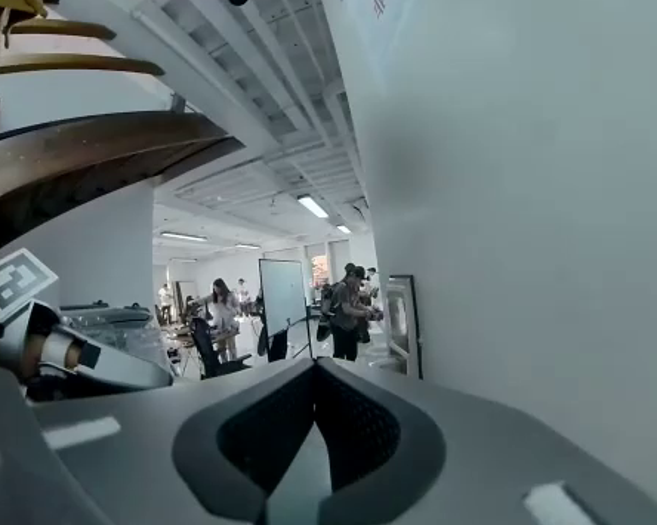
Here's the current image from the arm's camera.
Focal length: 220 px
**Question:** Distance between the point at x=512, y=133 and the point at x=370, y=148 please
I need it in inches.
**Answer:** roughly 10.7 in

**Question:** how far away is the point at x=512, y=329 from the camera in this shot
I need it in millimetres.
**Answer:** Its depth is about 123 mm.

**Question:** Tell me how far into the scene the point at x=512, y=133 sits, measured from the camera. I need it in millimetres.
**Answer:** 102 mm from the camera.

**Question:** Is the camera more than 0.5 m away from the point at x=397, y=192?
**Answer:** no

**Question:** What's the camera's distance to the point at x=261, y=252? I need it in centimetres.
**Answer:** Its depth is about 401.1 cm.

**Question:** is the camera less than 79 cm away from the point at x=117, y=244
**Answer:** no

